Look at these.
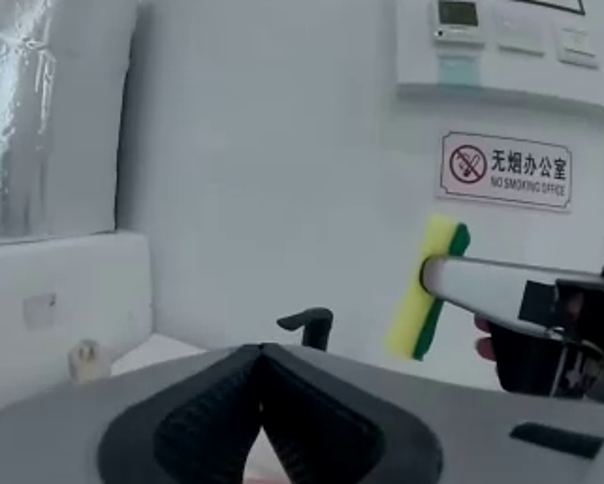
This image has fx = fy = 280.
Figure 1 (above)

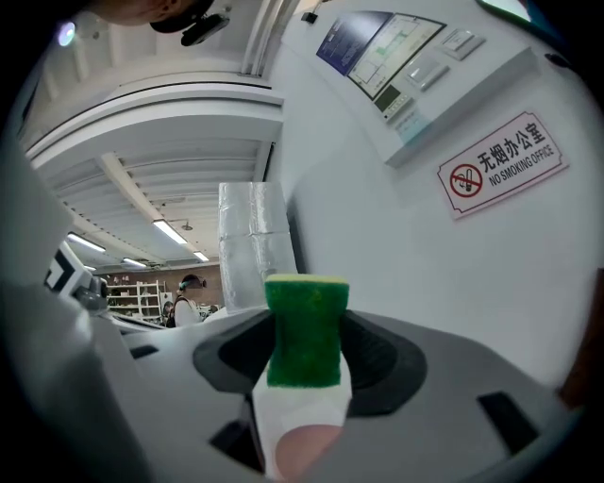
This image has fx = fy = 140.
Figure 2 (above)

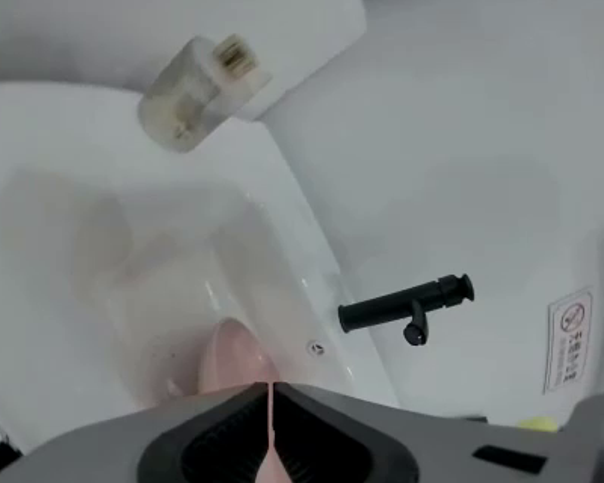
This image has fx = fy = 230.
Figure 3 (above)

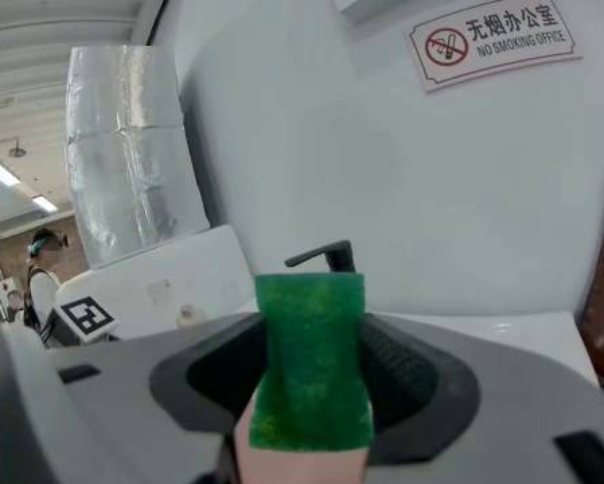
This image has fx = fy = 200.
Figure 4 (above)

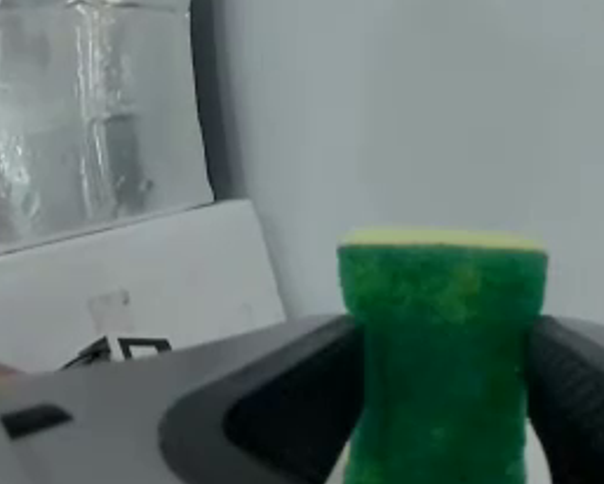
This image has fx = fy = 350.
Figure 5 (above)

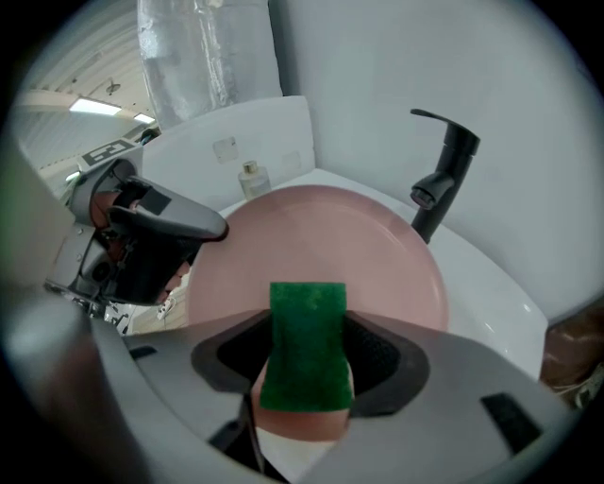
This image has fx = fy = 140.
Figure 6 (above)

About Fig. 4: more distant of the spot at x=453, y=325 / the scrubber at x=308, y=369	the spot at x=453, y=325
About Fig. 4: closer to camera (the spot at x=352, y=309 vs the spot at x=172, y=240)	the spot at x=352, y=309
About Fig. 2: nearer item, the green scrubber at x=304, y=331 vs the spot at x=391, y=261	the green scrubber at x=304, y=331
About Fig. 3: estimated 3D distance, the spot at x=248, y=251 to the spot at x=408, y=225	0.266 m
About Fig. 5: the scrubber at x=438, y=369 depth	0.106 m
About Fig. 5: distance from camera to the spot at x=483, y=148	0.319 m
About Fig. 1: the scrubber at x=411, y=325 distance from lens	0.180 m
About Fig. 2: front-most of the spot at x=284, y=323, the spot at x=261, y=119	the spot at x=284, y=323
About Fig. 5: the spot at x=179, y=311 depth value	0.571 m
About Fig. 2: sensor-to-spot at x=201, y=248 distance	3.945 m
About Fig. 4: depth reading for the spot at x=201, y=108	0.601 m
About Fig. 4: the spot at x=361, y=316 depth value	0.105 m
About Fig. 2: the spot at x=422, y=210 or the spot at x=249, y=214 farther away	the spot at x=249, y=214
